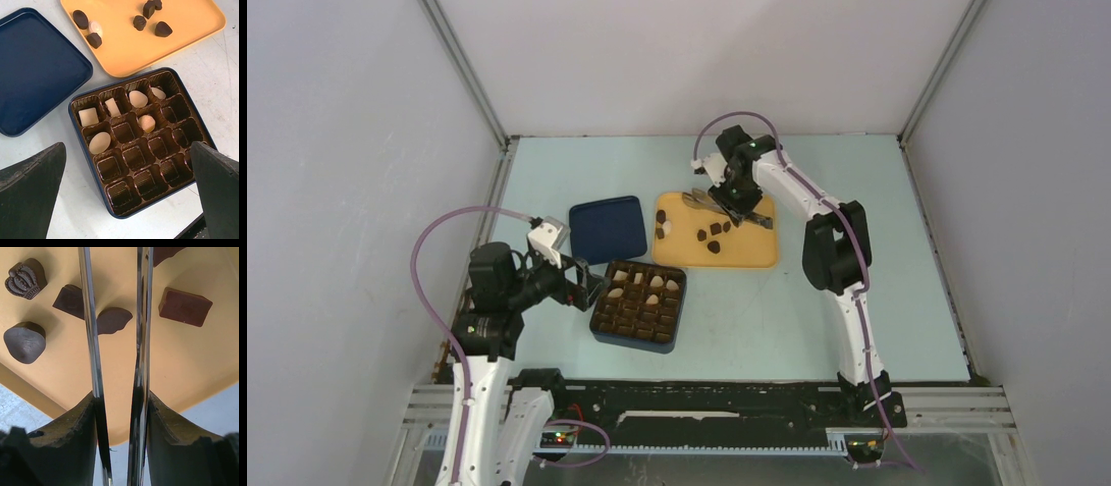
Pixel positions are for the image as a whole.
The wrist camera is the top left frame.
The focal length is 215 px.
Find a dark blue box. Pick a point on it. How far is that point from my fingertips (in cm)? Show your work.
Where the fingertips would meet: at (127, 145), depth ≈ 14.9 cm
Dark blue box: at (80, 134), depth ≈ 30.0 cm
Ahead = object depth - fingertip depth = 30.0 - 14.9 = 15.1 cm
Right of the fingertips ≈ -6.8 cm
Down from the fingertips ≈ 0.3 cm
Straight-line distance = √(ahead² + right² + down²) = √(15.1² + (-6.8)² + 0.3²) = 16.6 cm
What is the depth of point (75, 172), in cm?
33.4
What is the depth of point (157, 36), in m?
0.434
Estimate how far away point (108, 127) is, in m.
0.328
